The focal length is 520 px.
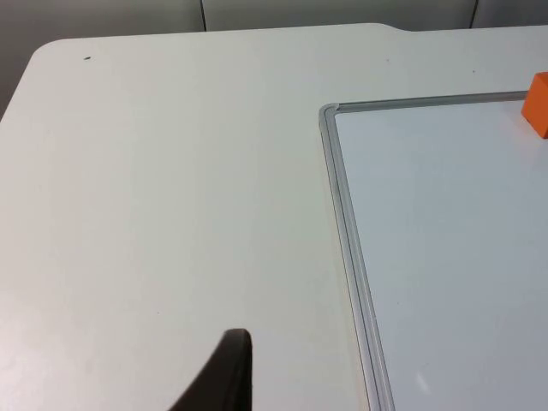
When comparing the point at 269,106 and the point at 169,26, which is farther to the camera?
the point at 169,26

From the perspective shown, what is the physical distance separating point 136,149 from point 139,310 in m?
0.208

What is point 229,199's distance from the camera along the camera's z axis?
51.8 cm

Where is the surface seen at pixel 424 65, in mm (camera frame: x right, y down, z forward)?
(187, -190, 672)

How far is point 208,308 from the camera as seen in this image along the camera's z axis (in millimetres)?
431

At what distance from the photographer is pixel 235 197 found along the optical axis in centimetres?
51.9

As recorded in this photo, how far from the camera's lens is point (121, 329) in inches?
16.45

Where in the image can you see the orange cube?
(539, 104)

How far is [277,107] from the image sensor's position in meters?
0.619

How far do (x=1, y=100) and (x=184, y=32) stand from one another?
0.380 m

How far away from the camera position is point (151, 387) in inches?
15.18

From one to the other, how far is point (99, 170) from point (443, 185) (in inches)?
13.76

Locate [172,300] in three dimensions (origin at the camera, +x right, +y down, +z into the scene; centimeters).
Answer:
(-8.7, 7.1, 43.7)

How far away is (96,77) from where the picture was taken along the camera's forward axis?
668 mm

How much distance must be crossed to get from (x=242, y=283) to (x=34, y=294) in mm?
173

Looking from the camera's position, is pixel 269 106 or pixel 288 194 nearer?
pixel 288 194

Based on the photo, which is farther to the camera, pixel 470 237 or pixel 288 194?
pixel 288 194

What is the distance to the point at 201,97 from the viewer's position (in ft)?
2.088
